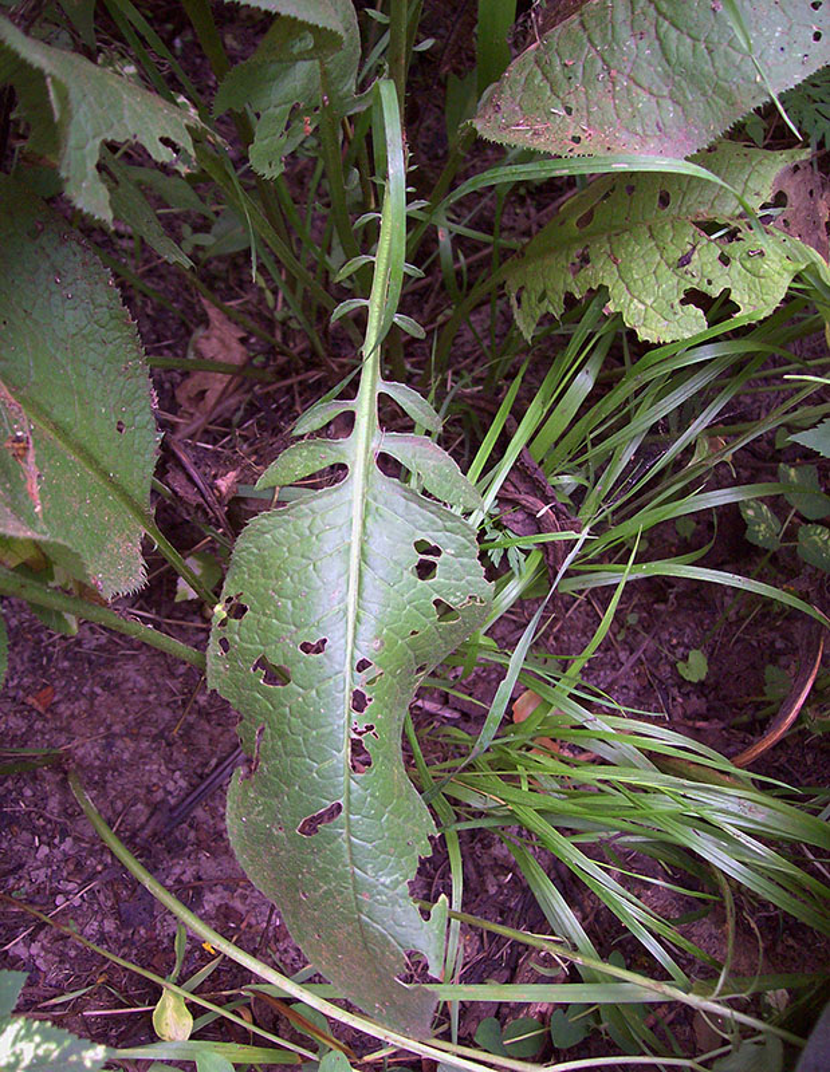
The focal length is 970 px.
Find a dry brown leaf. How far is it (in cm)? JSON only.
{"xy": [212, 350], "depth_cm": 46.9}
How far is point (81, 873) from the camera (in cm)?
38.9
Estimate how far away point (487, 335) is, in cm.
47.2
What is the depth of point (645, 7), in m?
0.336
